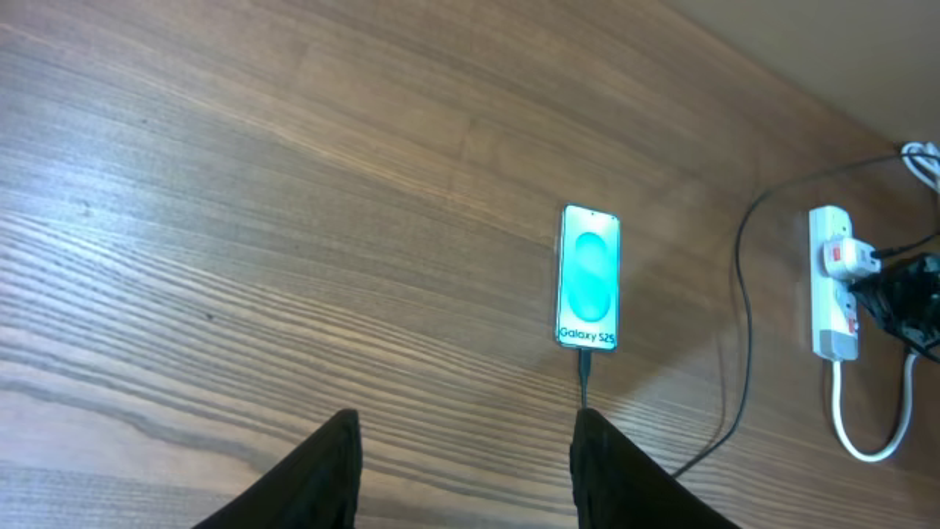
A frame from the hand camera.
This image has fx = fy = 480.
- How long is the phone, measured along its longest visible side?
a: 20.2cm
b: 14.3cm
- b
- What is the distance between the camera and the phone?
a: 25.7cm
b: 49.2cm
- b
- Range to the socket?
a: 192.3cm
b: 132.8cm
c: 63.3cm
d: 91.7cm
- c
